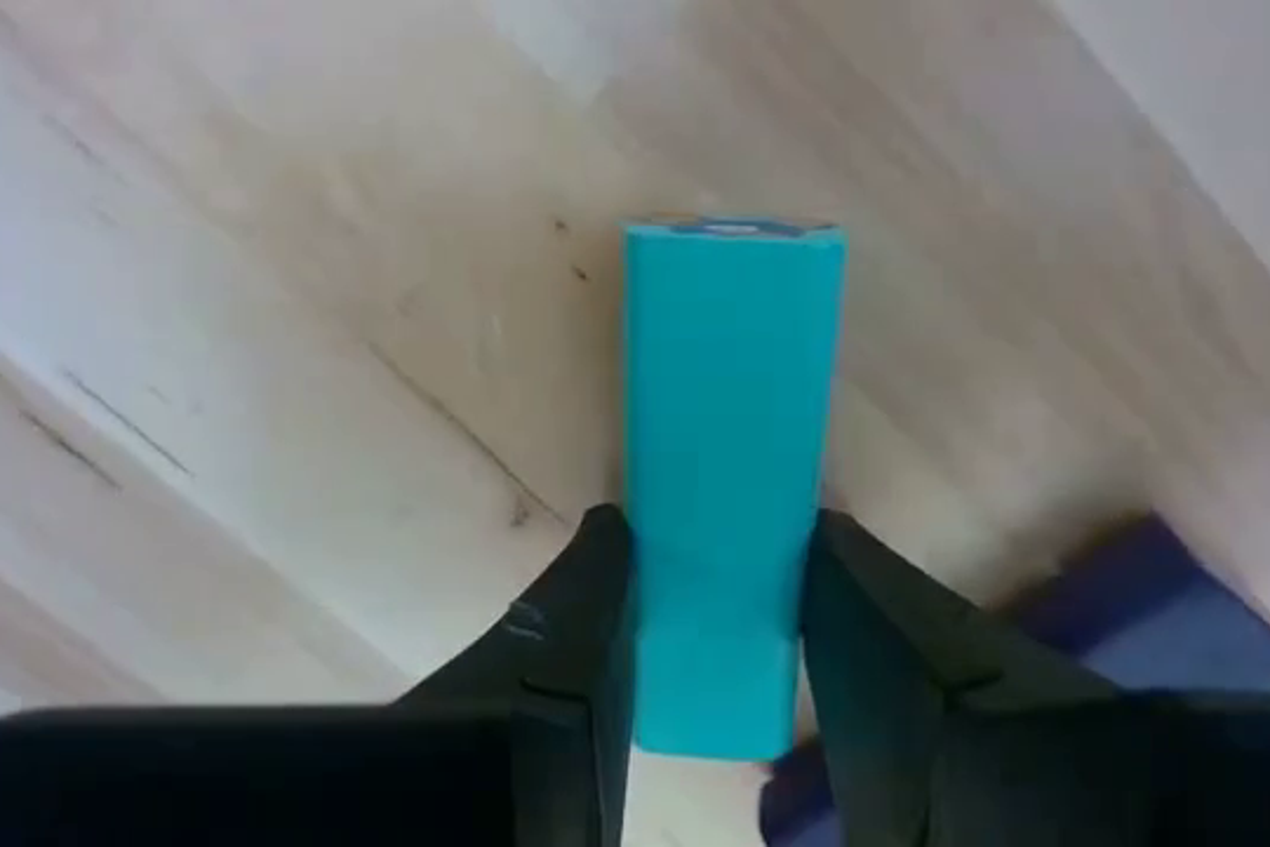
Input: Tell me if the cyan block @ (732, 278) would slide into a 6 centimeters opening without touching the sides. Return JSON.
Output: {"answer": true}
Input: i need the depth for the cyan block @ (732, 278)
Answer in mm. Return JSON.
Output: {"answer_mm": 80}
